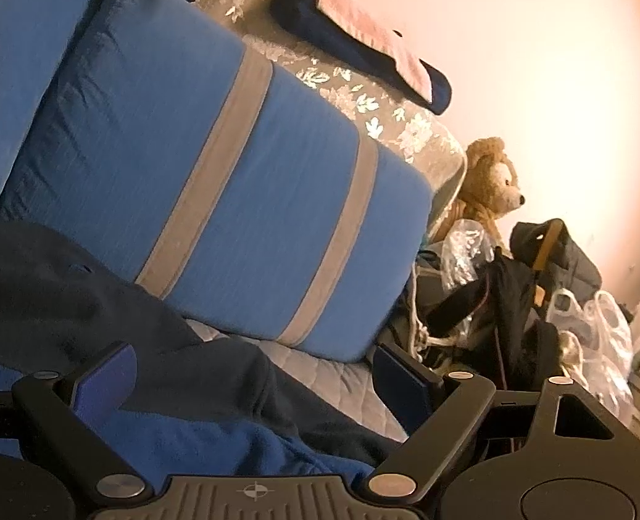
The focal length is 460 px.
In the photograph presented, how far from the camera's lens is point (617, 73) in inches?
56.99

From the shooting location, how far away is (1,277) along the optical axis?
0.841 feet

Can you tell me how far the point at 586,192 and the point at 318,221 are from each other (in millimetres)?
1596

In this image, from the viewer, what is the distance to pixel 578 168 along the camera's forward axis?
1555mm

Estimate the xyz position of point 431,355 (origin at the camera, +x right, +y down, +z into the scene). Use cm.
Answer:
(18.6, 15.6, 72.9)

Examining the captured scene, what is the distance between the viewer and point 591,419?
0.080m

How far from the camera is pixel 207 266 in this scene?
0.501 meters

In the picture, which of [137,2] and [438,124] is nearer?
[137,2]

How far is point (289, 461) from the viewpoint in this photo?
1.173ft

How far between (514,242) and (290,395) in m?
1.024

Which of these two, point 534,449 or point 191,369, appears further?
point 191,369

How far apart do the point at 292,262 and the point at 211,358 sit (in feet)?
0.733

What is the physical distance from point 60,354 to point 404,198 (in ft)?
1.797

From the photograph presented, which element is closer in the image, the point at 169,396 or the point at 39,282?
the point at 39,282

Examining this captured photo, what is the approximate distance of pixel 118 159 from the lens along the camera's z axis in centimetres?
40.8

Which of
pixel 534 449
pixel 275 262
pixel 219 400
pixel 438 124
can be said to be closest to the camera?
pixel 534 449

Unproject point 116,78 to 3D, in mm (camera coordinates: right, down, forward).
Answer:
(-194, -178, 388)

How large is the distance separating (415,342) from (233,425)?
1.359 ft

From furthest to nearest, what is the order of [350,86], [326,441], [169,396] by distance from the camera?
1. [350,86]
2. [326,441]
3. [169,396]

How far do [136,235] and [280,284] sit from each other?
0.643 feet

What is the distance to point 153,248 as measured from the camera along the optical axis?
0.457 metres

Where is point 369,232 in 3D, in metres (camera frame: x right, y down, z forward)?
(0.070, -0.039, 0.644)

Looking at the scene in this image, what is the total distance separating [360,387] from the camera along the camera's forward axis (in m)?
0.671
